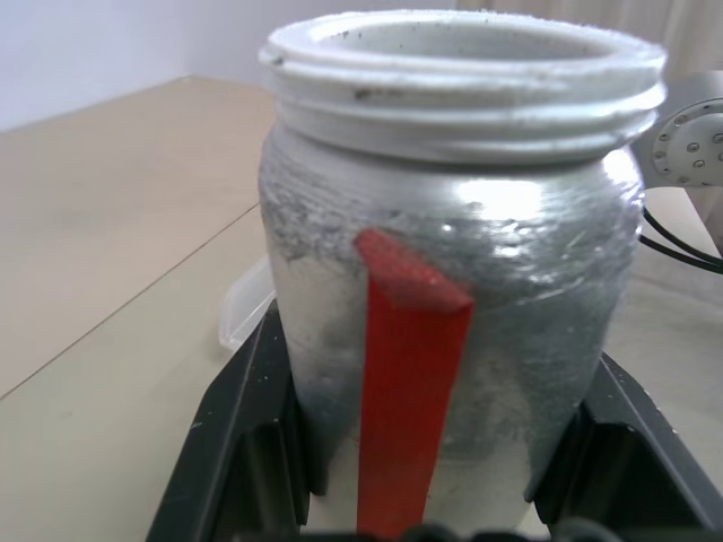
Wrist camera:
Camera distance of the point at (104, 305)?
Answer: 30.7cm
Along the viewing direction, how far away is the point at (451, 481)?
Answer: 6.0cm
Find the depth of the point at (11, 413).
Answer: 24.1cm
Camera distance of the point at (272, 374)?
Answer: 6.4cm
